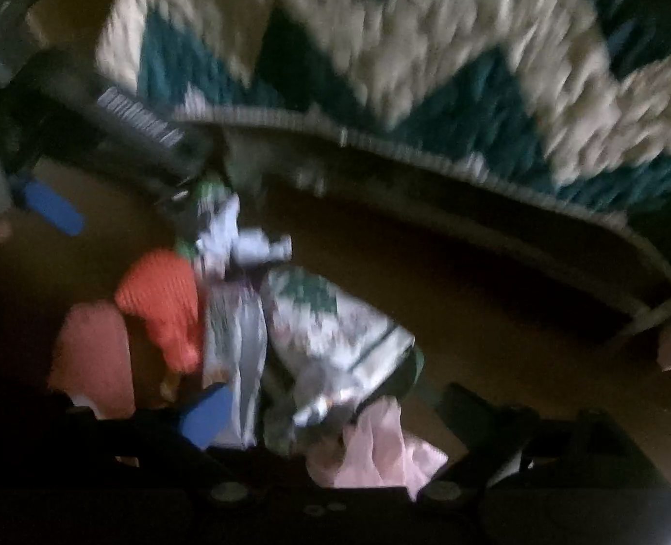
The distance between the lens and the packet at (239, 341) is 34.5 centimetres.
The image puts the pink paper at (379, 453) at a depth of 28.3 centimetres.
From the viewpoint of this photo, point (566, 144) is 19.2 centimetres away.
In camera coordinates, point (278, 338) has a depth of 38.3 centimetres.
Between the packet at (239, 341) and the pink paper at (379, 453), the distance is 17.3 centimetres.
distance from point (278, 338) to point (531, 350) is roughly 29.7 centimetres
